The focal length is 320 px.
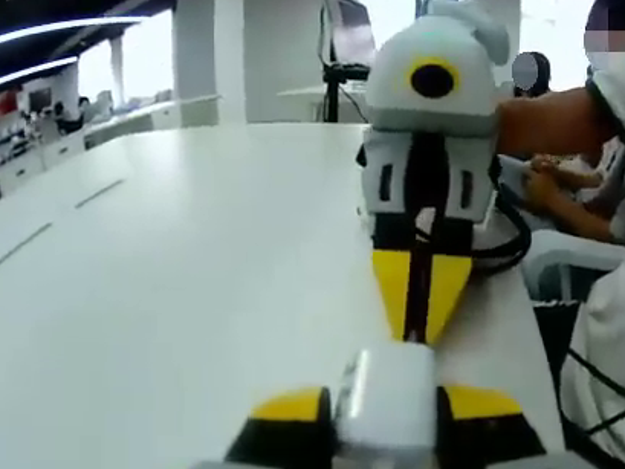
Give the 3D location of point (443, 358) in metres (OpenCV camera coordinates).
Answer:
(0.065, 0.064, 0.146)

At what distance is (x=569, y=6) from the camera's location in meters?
2.611

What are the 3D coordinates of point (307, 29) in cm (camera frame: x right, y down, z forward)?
(-23.0, -321.7, 437.7)

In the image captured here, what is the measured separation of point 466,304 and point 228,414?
0.150 meters

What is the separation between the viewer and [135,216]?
351 millimetres

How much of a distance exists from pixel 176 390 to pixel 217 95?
4409 millimetres

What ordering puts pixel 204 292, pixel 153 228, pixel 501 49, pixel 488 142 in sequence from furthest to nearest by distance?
pixel 153 228, pixel 204 292, pixel 488 142, pixel 501 49

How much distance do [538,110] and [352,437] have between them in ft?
1.168

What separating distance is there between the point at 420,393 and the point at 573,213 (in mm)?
662

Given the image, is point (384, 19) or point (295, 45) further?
point (295, 45)

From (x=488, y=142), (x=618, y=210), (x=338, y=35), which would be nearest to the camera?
(x=488, y=142)

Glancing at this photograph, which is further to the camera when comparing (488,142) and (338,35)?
(338,35)

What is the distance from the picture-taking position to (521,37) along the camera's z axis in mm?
3214

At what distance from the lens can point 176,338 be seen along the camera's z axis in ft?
0.576

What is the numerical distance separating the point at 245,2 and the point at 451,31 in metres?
5.938

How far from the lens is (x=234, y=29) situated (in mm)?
3866

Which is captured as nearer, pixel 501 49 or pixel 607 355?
pixel 501 49

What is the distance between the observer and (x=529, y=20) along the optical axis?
3.037 m

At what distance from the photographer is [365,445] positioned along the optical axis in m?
0.085

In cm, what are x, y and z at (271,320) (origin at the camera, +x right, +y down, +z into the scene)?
(-2.6, 5.0, 18.6)

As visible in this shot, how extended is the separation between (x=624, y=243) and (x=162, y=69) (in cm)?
609.7

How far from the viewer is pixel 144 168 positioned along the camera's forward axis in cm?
56.1

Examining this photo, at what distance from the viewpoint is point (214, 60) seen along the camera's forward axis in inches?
146.08
